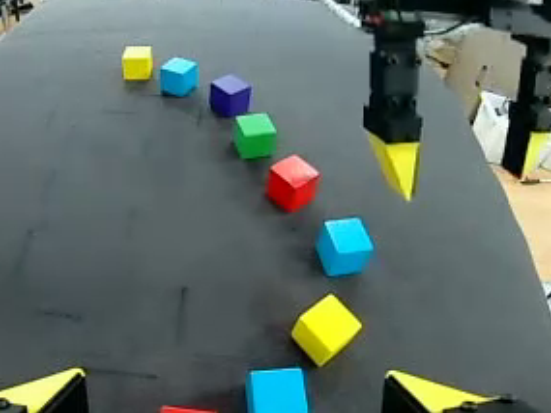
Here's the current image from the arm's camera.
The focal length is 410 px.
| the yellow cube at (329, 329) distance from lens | 24.5 centimetres |
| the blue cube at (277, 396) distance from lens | 21.2 centimetres |
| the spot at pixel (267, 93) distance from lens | 46.1 centimetres |
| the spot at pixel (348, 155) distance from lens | 40.8 centimetres |
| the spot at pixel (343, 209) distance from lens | 35.7 centimetres |
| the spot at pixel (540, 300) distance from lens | 32.4 centimetres |
